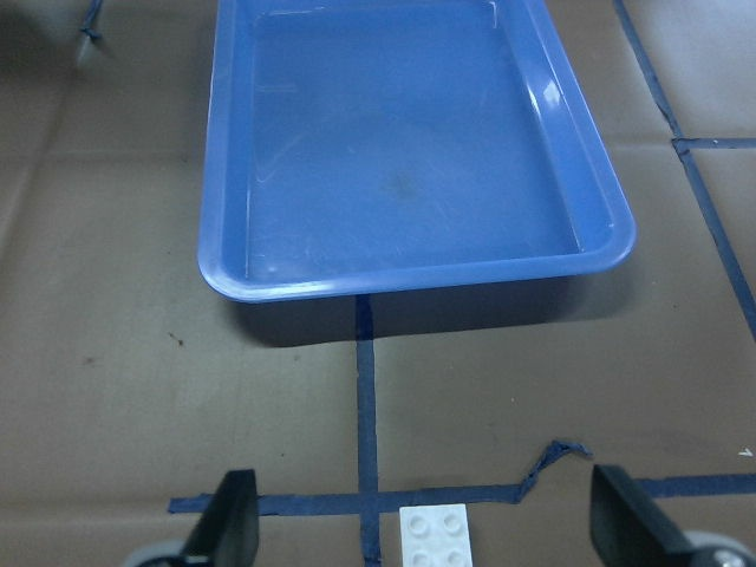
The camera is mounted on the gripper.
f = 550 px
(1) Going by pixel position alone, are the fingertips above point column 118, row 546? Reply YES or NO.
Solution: YES
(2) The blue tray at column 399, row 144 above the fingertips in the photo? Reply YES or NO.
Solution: YES
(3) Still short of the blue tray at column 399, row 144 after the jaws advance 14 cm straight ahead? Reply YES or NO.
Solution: YES
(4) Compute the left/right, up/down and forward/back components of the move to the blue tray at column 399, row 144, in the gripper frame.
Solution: right 0.1 cm, up 13.8 cm, forward 26.0 cm
